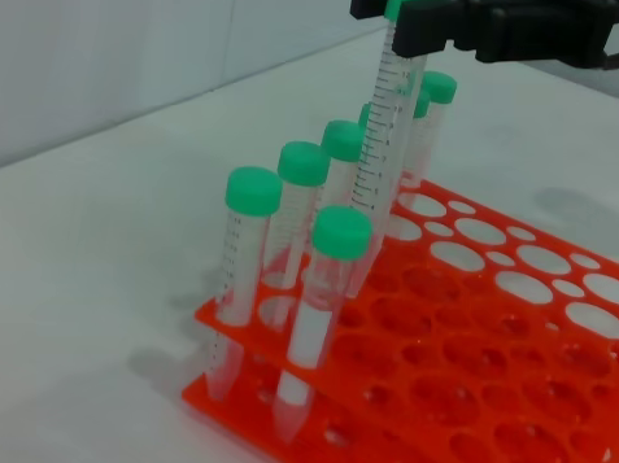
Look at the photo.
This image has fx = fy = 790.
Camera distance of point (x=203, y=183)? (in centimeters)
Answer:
49.1
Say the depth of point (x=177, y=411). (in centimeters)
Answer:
32.3
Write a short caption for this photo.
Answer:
A robot gripper handles a green-capped tube at a red rack.
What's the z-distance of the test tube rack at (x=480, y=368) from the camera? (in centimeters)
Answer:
32.6
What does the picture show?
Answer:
A black gripper holds a green-capped tube over a red rack that has several similar tubes in it, on a pale surface.
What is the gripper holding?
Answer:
It is holding a clear, graduated tube by its green cap.
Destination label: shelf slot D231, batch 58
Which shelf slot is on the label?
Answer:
The label gives shelf slot D231.
